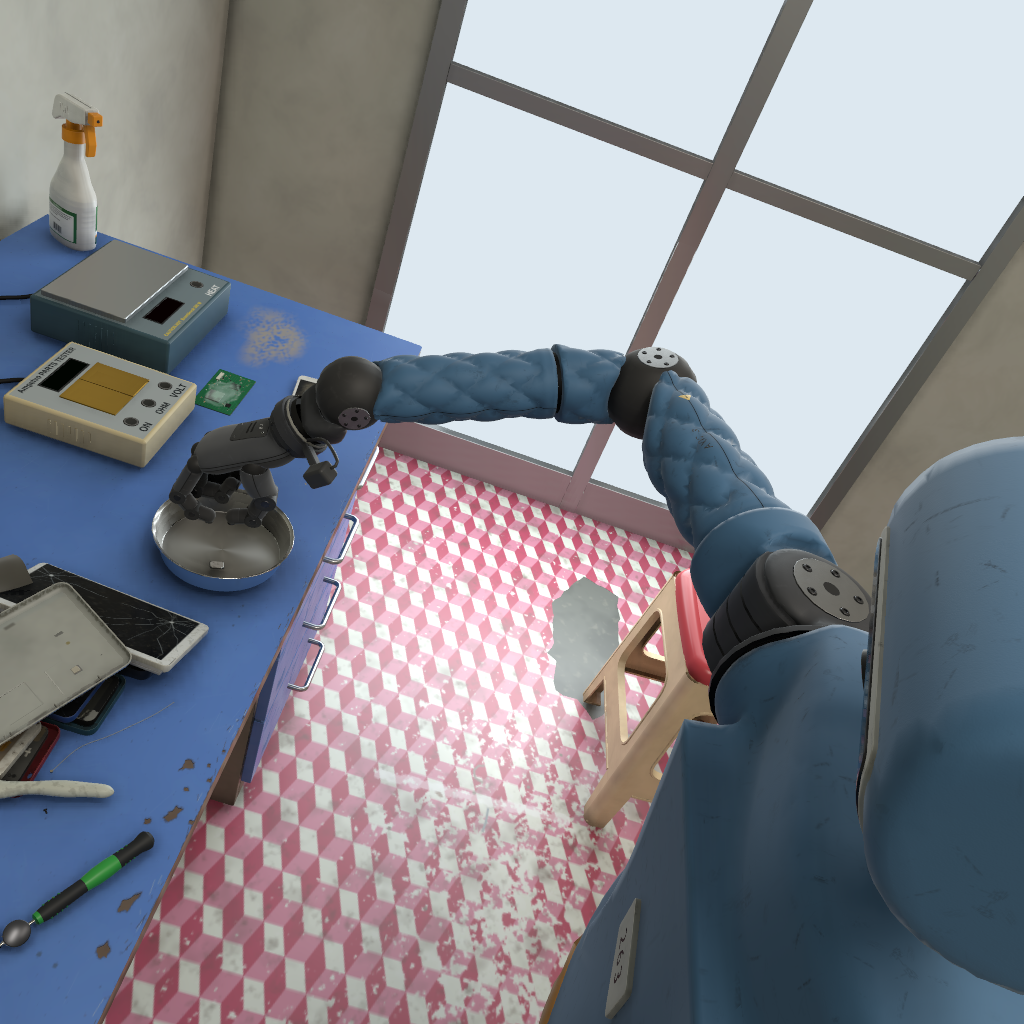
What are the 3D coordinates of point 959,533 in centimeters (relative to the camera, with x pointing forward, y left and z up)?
(33.5, -17.1, -0.8)

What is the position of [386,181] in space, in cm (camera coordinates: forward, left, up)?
(213.6, 30.6, 80.5)

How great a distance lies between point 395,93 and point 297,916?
1.731 m

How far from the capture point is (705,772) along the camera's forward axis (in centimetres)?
53.2

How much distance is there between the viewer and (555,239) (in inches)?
84.84

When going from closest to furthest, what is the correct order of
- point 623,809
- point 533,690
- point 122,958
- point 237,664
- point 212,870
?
point 122,958, point 237,664, point 212,870, point 623,809, point 533,690

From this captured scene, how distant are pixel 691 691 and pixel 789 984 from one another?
1.198 metres

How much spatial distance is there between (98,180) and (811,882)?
173.1cm

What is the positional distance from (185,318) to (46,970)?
85.7 centimetres

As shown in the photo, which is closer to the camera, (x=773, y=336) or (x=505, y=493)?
(x=773, y=336)

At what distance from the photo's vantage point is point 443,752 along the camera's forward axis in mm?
1811

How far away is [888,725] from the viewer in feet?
0.936

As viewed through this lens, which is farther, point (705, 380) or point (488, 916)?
point (705, 380)

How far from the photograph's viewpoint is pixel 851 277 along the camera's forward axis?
2118mm

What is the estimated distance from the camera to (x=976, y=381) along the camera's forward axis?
2244 millimetres

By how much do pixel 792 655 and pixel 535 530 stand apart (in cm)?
192.5

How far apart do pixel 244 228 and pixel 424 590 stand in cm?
103.9

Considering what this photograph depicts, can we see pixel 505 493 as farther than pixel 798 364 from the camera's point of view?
Yes

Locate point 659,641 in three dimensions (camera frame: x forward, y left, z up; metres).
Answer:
(2.284, -0.384, -0.337)

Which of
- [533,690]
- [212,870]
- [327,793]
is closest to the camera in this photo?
[212,870]

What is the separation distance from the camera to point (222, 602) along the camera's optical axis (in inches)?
37.16

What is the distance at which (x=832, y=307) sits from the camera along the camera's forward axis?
216.7cm

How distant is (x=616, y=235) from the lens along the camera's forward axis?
2.130m
